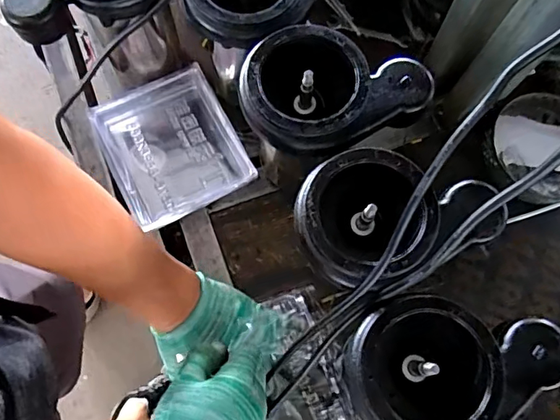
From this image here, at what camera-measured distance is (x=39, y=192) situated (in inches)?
13.73

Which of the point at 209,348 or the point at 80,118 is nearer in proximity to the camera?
the point at 209,348

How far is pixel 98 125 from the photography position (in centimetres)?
57.9

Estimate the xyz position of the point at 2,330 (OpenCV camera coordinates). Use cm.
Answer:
(-26.8, 11.6, 47.4)

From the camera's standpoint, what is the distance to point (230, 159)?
615 mm

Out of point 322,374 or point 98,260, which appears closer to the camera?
point 98,260

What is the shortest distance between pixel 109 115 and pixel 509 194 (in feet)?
1.56

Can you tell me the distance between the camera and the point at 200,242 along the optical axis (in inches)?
22.69

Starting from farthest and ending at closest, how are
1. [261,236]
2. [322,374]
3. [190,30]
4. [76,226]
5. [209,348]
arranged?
[190,30], [261,236], [322,374], [209,348], [76,226]

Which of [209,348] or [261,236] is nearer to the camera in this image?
[209,348]

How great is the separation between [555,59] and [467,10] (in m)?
0.17

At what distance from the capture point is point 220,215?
58.9cm

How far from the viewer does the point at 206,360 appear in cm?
41.6

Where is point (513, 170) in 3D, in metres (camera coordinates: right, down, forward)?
(0.287, -0.049, 0.602)

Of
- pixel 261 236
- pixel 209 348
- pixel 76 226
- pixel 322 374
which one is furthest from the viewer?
pixel 261 236

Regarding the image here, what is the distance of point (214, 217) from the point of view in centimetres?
58.8

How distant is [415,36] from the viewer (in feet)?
2.18

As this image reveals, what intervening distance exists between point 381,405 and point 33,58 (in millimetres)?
1619

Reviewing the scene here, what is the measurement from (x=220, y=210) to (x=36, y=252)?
0.25m

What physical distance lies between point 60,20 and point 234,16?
0.18 meters

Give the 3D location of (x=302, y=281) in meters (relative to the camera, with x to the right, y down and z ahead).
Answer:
(0.026, 0.082, 0.565)

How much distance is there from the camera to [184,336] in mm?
471

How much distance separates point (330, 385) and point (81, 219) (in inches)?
12.01
